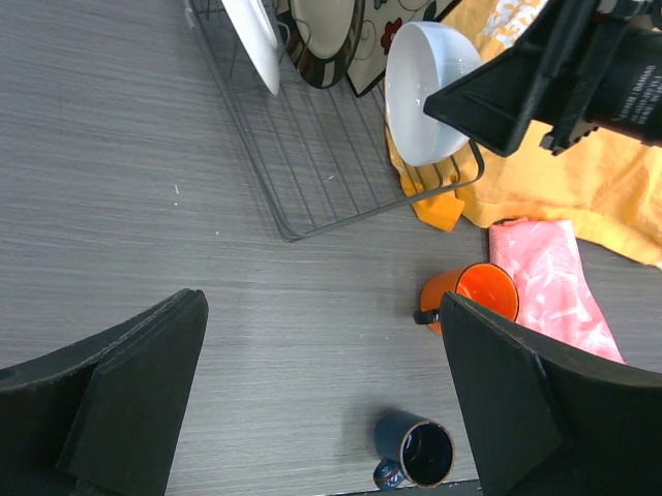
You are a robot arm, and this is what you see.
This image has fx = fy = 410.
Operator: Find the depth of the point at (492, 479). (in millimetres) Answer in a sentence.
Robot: In this image, the depth of the point at (492, 479) is roughly 104 millimetres.
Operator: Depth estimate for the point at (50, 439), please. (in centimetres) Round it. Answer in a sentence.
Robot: The distance from the camera to the point at (50, 439) is 7 centimetres.
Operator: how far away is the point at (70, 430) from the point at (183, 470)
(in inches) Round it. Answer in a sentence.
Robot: The vector from the point at (183, 470) to the point at (70, 430) has a length of 16 inches.
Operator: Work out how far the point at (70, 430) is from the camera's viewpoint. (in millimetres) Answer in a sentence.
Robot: The point at (70, 430) lies at roughly 71 millimetres from the camera.
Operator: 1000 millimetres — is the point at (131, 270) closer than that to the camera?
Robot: yes
